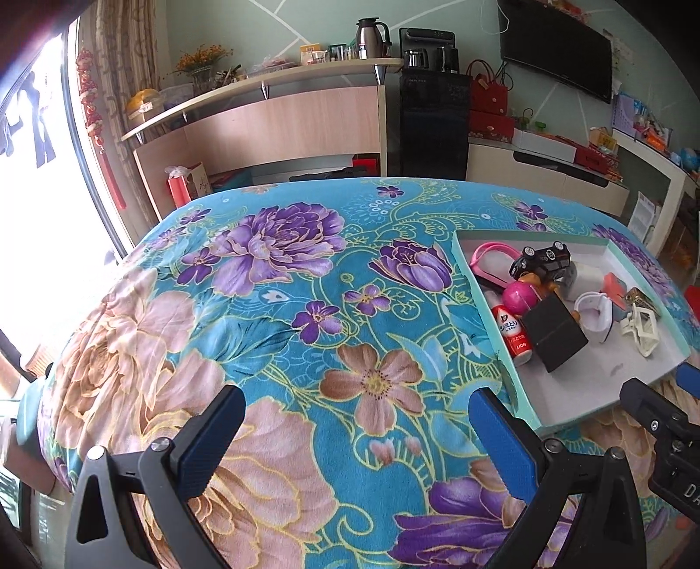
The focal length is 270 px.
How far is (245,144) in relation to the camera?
4.170 feet

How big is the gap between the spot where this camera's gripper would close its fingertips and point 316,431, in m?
0.068

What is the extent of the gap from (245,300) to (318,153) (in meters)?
1.382

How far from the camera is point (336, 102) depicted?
109.5 centimetres

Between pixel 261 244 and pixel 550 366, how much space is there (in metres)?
0.346

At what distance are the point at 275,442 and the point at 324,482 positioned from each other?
0.044m

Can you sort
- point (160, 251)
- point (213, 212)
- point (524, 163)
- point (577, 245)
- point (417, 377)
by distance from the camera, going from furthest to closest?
point (524, 163), point (213, 212), point (160, 251), point (577, 245), point (417, 377)

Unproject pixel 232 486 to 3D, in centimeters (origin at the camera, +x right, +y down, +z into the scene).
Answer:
(-8.4, 12.1, 14.0)

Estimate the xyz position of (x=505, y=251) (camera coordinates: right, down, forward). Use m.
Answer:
(0.158, -0.061, 0.248)

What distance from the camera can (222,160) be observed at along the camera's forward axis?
133.8cm

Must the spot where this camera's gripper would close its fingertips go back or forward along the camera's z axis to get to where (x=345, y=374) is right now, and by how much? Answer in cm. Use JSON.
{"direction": "forward", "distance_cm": 6.9}

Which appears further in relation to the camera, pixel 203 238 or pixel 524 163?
pixel 524 163

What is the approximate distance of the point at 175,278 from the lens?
0.972ft

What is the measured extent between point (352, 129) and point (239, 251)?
4.127 ft

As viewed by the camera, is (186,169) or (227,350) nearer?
(227,350)

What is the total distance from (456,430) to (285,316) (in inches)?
6.91

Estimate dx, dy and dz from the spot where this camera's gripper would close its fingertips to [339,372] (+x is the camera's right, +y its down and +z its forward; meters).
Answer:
(-0.012, 0.014, 0.070)

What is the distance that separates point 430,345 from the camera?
0.214m

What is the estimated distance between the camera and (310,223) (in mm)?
364

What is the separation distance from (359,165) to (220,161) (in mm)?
879

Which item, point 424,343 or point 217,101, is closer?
point 424,343

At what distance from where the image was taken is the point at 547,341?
16.5cm

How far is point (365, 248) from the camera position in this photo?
1.026 ft

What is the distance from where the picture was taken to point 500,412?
8.4 centimetres

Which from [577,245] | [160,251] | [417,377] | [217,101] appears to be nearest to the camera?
[417,377]

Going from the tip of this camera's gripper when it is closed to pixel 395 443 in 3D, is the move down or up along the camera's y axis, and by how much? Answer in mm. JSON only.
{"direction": "down", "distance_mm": 53}

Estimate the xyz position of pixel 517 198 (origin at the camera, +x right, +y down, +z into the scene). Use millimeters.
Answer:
(293, -198, 391)
